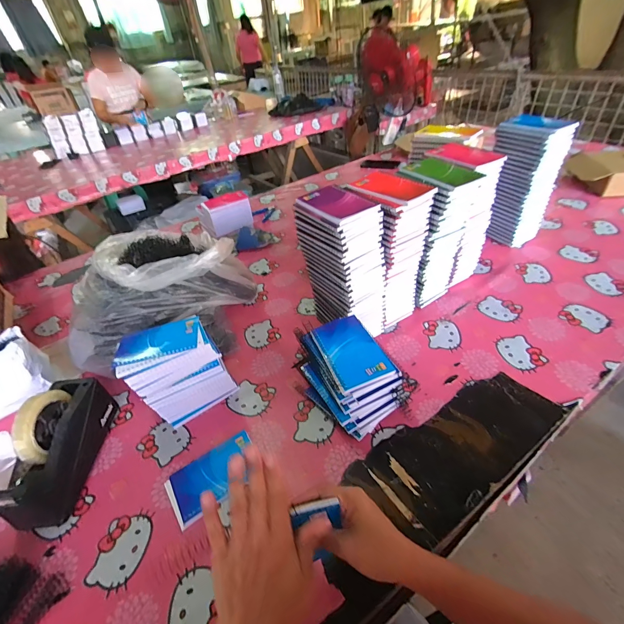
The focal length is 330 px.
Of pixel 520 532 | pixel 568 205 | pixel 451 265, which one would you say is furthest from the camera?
pixel 520 532

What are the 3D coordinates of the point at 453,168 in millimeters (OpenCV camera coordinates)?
(261, -264, 610)

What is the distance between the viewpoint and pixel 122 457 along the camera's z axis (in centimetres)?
56.1

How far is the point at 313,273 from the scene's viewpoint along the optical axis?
653mm

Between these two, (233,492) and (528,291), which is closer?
(233,492)

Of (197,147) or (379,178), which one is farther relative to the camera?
(197,147)

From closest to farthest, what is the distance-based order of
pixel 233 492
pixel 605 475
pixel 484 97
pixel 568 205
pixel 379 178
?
pixel 233 492, pixel 379 178, pixel 568 205, pixel 605 475, pixel 484 97

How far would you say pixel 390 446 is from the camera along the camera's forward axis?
1.728 ft

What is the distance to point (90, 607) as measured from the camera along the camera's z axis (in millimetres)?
414

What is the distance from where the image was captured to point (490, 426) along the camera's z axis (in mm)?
537

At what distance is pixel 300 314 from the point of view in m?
0.79

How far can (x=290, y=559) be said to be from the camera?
0.32 metres

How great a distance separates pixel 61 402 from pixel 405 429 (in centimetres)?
56.9

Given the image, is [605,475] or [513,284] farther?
[605,475]

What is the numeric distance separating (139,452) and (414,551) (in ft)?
1.50

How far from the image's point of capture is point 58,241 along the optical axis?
2199mm

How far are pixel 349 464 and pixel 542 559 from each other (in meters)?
1.17

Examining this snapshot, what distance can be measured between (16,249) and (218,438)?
40.14 inches

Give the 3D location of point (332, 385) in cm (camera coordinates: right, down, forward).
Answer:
(3.2, 11.4, 51.0)

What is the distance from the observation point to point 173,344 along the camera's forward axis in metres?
0.54

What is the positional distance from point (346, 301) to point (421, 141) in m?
0.49

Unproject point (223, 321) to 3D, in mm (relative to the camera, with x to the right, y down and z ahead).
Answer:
(-192, 20, 718)

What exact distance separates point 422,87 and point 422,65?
7.55 inches
